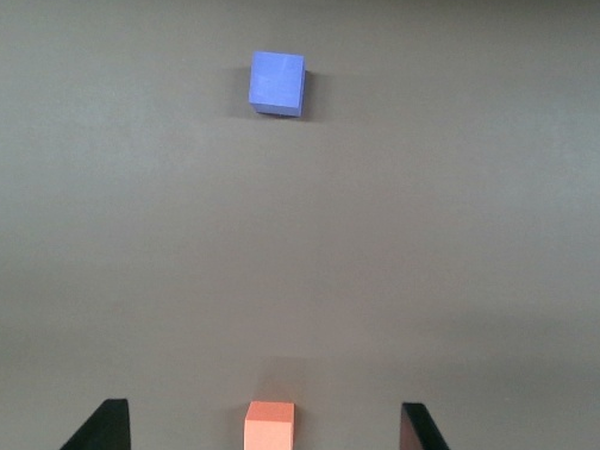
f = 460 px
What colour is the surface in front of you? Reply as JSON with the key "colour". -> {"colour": "grey"}
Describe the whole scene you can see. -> Two small blocks, one blue and one orange, rest on a plain grey surface. The blue one is near the top of the view, and the orange one is at the bottom edge, between two dark gripper fingers. The rest of the surface is empty apart from soft shadows.
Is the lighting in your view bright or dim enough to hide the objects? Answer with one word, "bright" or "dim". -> Bright
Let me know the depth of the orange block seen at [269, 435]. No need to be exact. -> Approximately 581 millimetres.
